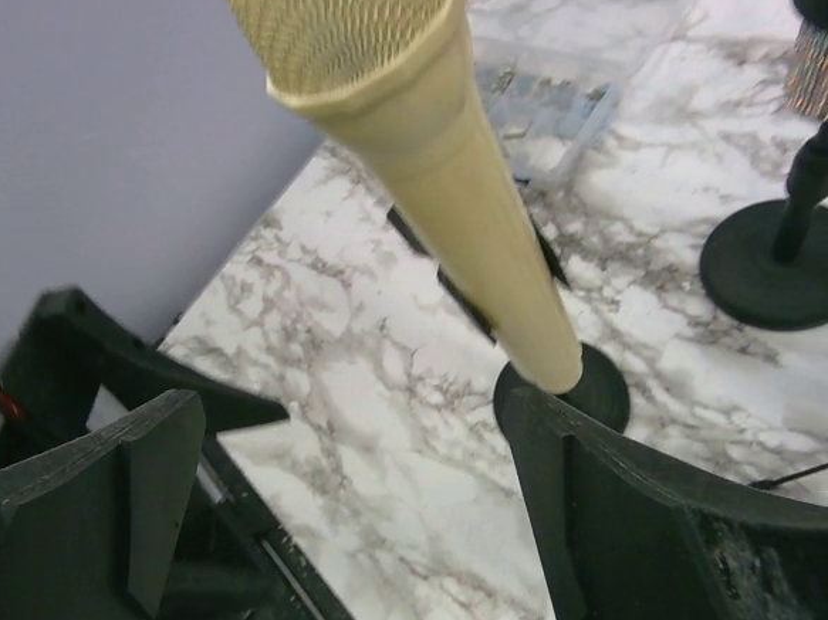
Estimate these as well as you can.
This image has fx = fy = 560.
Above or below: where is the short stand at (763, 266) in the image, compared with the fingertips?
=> above
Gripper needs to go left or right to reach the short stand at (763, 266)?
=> right
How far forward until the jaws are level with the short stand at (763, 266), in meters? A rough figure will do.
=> 0.23 m
